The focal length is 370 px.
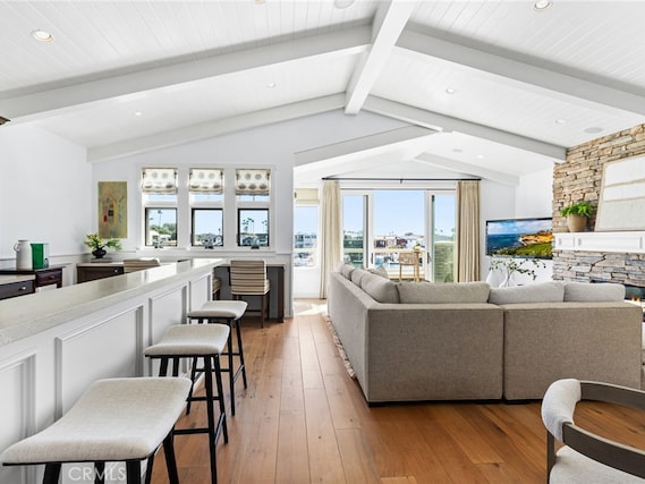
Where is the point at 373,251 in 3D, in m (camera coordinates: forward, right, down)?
(8.05, 1.09, 0.20)

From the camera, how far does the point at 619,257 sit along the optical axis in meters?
4.91

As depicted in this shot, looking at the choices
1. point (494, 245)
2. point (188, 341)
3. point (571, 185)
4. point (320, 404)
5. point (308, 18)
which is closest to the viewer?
point (188, 341)

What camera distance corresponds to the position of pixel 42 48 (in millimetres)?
2875

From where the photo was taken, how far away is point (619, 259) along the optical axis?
491 centimetres

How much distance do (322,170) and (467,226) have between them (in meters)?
3.38

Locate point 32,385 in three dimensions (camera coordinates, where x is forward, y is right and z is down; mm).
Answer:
(1060, -855, 424)

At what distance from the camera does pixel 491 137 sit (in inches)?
228

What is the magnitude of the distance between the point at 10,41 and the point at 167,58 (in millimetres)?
1222

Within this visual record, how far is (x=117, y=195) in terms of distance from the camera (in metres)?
5.55

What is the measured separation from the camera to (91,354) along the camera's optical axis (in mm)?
1426

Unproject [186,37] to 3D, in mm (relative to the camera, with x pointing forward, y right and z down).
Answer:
(3265, -1216, -1819)

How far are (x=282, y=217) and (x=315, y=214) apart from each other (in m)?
2.16

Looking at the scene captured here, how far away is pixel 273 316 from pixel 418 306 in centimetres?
327

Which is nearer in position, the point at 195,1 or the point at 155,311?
the point at 155,311

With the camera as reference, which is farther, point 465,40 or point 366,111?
point 366,111

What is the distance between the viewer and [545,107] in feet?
15.7

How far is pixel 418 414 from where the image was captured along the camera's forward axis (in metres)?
2.53

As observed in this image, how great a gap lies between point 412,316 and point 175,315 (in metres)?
1.65

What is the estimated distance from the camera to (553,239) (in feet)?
20.4

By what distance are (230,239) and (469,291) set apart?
153 inches

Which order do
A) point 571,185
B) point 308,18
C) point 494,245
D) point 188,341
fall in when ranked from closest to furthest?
1. point 188,341
2. point 308,18
3. point 571,185
4. point 494,245

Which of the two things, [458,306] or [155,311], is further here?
[458,306]
